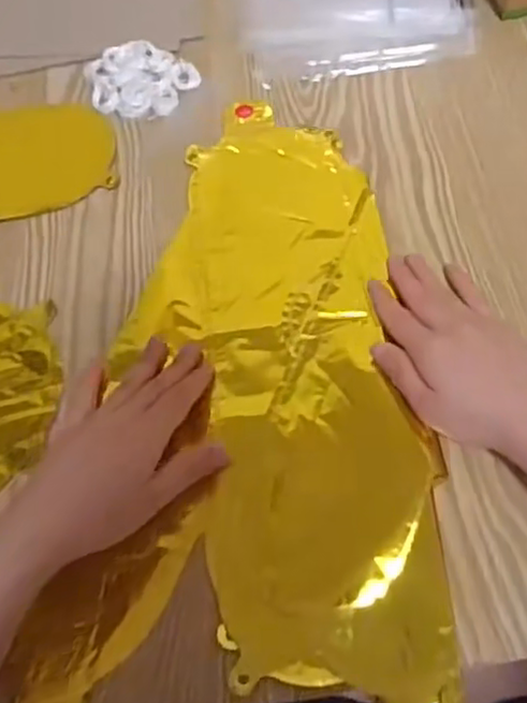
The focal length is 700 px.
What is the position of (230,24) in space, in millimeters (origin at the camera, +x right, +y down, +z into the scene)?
(-31, -298, 607)

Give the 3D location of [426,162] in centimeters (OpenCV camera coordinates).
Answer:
(12.7, -14.8, 52.3)

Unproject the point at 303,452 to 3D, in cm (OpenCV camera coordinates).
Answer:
(2.6, 6.0, 44.9)

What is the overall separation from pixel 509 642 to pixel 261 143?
0.38 metres

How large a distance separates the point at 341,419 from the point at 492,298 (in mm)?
134

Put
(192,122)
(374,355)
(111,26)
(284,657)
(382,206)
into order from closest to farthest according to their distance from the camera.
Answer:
(284,657), (374,355), (382,206), (192,122), (111,26)

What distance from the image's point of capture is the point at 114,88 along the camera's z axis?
57.5cm

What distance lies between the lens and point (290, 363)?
1.542 ft

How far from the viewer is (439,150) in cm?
52.6

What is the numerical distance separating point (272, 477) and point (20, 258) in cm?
25.0

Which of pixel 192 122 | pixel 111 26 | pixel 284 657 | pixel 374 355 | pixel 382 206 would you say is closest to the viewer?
pixel 284 657

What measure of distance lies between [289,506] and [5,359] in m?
0.22

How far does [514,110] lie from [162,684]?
46.2 centimetres

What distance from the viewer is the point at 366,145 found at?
21.07 inches

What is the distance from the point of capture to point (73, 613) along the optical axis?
43.1 centimetres

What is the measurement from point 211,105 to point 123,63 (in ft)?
0.28

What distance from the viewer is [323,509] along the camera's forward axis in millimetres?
437

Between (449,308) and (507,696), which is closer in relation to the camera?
(449,308)

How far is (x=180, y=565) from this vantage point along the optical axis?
43.5 cm

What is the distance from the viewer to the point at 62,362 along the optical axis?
19.57 inches

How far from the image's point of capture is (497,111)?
532mm

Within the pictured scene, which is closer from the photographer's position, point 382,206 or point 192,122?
point 382,206

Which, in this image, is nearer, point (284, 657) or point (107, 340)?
point (284, 657)
